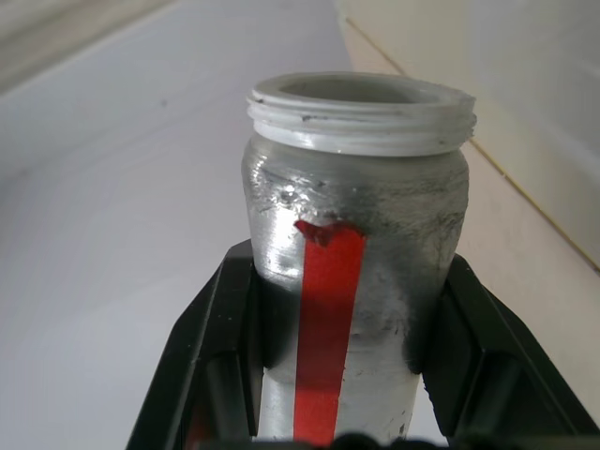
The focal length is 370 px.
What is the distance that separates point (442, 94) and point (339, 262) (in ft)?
0.132

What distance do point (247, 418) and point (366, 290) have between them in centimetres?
3.3

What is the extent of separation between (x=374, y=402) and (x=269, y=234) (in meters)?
0.045

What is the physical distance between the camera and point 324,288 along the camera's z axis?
0.210 feet

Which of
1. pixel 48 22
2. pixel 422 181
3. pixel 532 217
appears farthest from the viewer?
pixel 48 22

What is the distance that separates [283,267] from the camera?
0.219 ft

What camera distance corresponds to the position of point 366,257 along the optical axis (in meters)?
0.061

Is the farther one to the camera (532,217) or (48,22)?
(48,22)

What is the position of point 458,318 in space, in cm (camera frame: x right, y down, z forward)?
(2.9, 1.7, 6.7)

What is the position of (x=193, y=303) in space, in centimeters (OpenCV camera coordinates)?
(-2.1, 1.5, 7.1)

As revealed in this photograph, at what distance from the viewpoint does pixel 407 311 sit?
6.8cm

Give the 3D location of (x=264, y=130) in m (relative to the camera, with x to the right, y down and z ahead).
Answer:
(-0.006, -0.017, 0.063)

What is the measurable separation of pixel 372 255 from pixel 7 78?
1153 millimetres

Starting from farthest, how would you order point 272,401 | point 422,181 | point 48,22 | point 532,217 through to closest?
point 48,22 > point 532,217 > point 272,401 > point 422,181

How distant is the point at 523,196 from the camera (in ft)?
0.738

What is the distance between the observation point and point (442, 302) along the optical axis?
0.073 metres

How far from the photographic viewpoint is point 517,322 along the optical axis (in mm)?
66

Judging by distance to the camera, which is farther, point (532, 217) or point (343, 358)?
point (532, 217)

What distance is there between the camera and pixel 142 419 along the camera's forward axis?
0.055 m

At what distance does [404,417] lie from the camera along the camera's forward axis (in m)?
0.090
